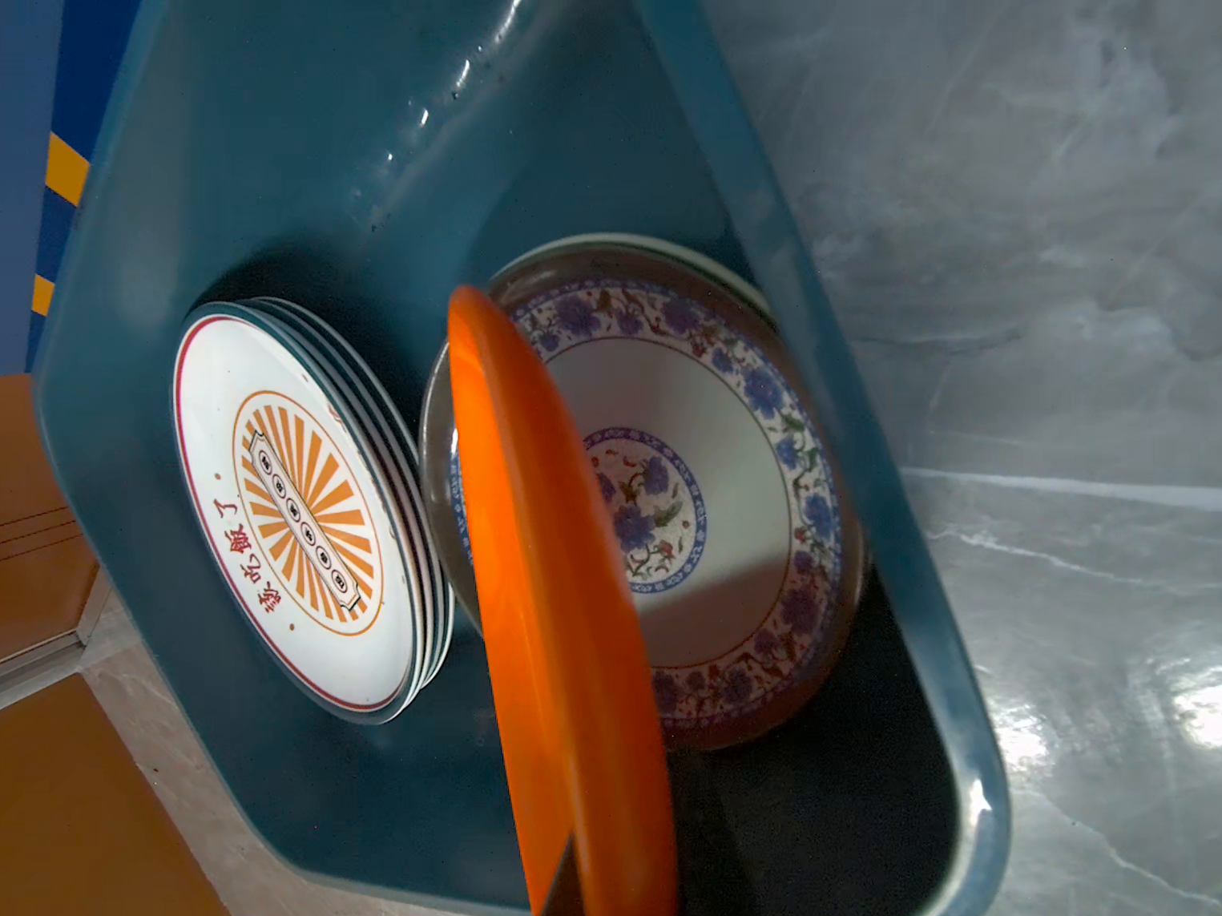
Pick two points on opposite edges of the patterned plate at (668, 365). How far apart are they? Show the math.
Actual size ≈ 13.4 cm
Opposite edges: (609, 244), (793, 711)
Size in pixels = √((793 − 609)² + (711 − 244)²) = 502 px
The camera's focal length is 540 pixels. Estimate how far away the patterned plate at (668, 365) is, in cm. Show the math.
Depth = focal length × actual size ÷ size in pixels = 540 × 13.4 ÷ 502 = 14.4 cm
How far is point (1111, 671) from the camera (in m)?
0.14
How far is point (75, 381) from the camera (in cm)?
23.7
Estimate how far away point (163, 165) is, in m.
0.16
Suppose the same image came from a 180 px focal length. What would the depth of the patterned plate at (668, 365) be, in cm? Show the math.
Depth = focal length × actual size ÷ size in pixels = 180 × 13.4 ÷ 502 = 4.8 cm
